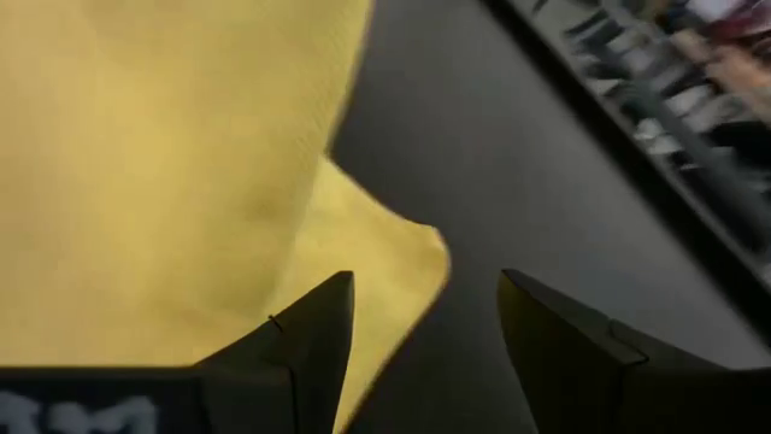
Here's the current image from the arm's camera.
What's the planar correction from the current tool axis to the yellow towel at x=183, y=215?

79 millimetres to the left and 11 millimetres up

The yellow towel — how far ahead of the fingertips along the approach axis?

26 millimetres

